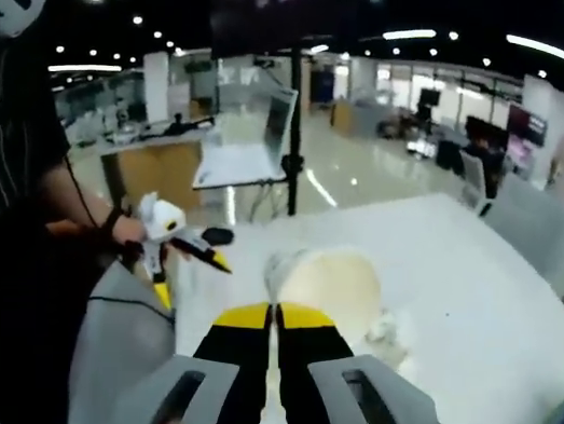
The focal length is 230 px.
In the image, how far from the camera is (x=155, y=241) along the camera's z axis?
14.09 inches

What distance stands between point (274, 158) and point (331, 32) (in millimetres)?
396

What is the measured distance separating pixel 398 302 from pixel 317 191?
2414 mm

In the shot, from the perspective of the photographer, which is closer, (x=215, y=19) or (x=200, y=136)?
(x=215, y=19)

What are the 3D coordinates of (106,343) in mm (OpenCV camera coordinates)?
(-262, 206, 227)

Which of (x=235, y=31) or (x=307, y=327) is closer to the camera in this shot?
(x=307, y=327)

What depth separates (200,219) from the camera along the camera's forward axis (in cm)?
209.7

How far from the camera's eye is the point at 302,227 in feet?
2.317

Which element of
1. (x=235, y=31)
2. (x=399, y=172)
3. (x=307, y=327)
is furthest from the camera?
(x=399, y=172)

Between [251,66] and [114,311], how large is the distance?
604.9 centimetres

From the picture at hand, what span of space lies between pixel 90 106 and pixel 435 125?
26.672ft

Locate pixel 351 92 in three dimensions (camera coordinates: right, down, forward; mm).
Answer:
(1734, -2923, 4918)

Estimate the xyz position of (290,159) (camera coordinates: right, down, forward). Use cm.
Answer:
(3.1, -18.3, 77.9)

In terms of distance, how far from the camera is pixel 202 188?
617 millimetres

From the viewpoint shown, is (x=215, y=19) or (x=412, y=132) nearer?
(x=215, y=19)

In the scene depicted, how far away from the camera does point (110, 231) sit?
0.347 meters

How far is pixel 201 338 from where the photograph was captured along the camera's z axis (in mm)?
377

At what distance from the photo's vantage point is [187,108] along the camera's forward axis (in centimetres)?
496.5

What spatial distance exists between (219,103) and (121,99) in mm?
2644

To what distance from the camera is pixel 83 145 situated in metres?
3.880

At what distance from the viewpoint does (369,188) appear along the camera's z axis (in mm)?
2941

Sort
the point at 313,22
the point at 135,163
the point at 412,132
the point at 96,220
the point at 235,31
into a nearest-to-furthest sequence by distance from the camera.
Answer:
the point at 96,220 → the point at 313,22 → the point at 235,31 → the point at 135,163 → the point at 412,132

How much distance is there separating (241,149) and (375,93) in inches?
206.40
